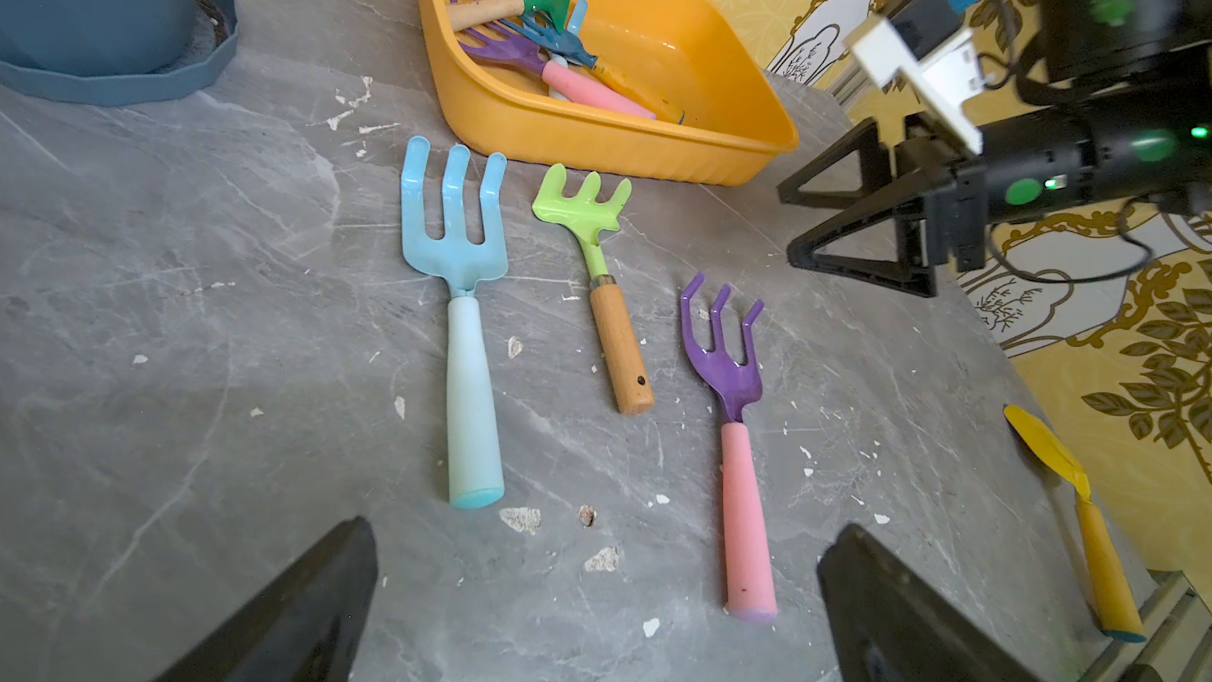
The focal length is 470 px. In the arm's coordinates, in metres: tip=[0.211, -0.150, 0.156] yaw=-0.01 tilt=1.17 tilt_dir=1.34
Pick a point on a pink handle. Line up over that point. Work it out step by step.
Pink handle: at (752, 603)
Where the gripper would land: (432, 609)
Gap right in the picture: about 0.161 m
Gap up in the picture: about 0.006 m
Picture right, in the arm's axes = (cos(yaw), sin(yaw)) = (cos(-0.01), sin(-0.01)) = (1.000, -0.010)
Picture up, in the arm's axes = (-sin(yaw), cos(yaw)) = (0.010, 1.000)
Move = gap right * picture right + gap up * picture up = 0.161 * (1.000, -0.010) + 0.006 * (0.010, 1.000) = (0.161, 0.004) m
Target = tip + move = (0.211, -0.150) + (0.161, 0.004) = (0.372, -0.146) m
Distance to move = sqrt(0.161^2 + 0.004^2) = 0.161 m
Lined up to begin with (within 0.02 m)? 0.161 >= 0.02, so no
